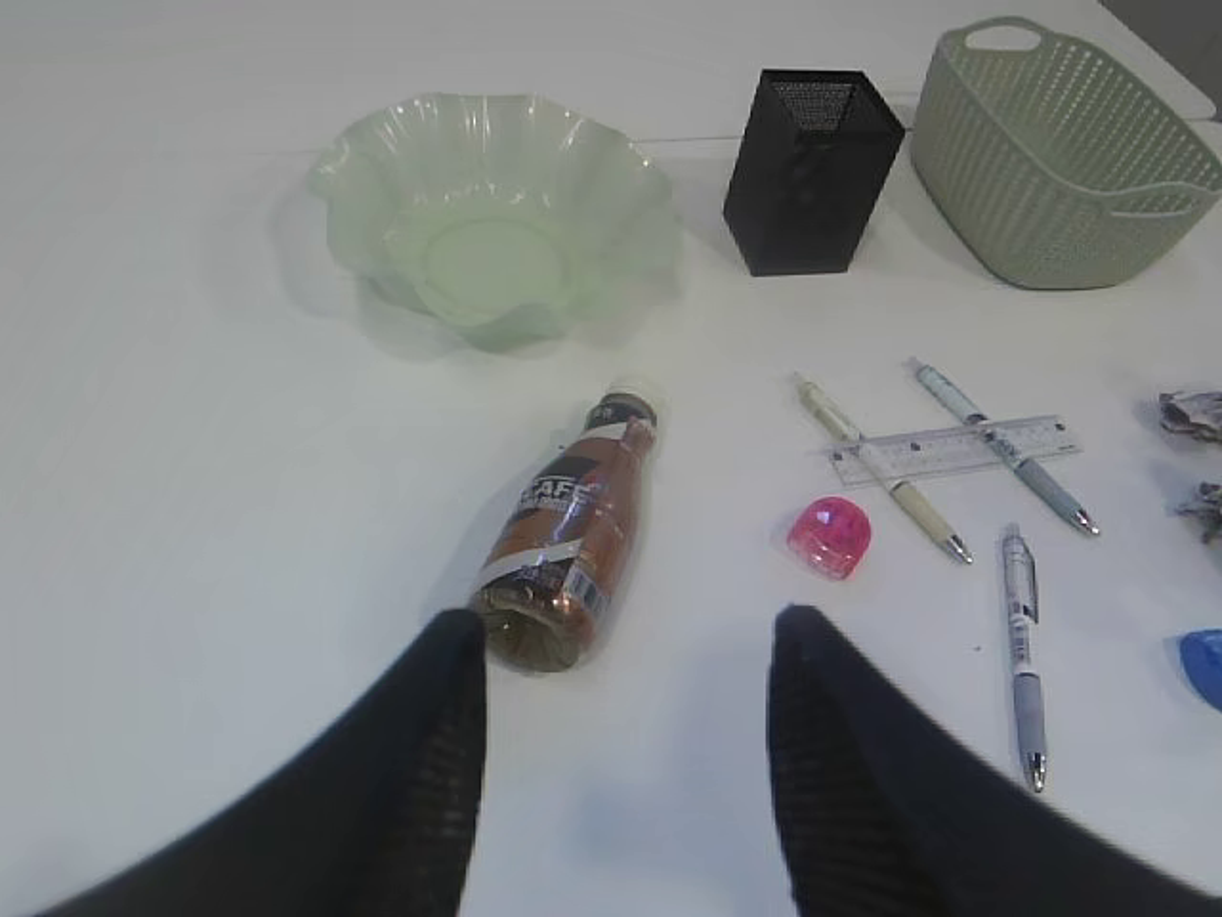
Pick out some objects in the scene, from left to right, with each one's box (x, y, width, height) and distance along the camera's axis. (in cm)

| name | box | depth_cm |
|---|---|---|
| green bowl | [309, 94, 371, 242] | 63.0 |
| brown plastic bottle | [472, 384, 185, 288] | 38.7 |
| black mesh pen holder | [724, 71, 179, 204] | 56.6 |
| pink pencil sharpener | [787, 497, 84, 84] | 47.8 |
| pen | [794, 373, 180, 191] | 55.4 |
| clear ruler | [827, 416, 254, 71] | 54.8 |
| green plastic basket | [911, 17, 311, 271] | 76.4 |
| pen | [915, 363, 185, 172] | 57.8 |
| pen | [1002, 525, 46, 268] | 49.5 |

